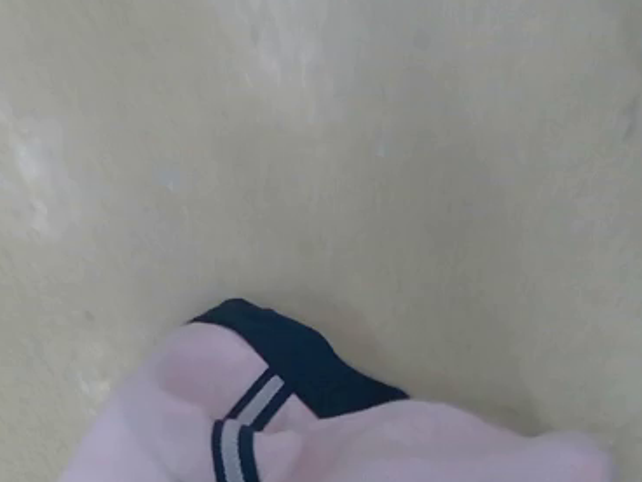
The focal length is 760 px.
viewer distance to the spot at (393, 428): 0.183 metres
camera range to the spot at (53, 44): 0.214 metres
the spot at (54, 364) range from camera: 0.212 metres
the spot at (410, 158) observed depth: 0.207 metres
straight-line distance the spot at (604, 58) to the spot at (53, 44): 0.148 metres
camera-to-spot at (604, 58) distance: 0.205 metres
sensor-to-spot at (360, 145) distance: 0.208 metres
estimated depth of the spot at (388, 372): 0.206 metres
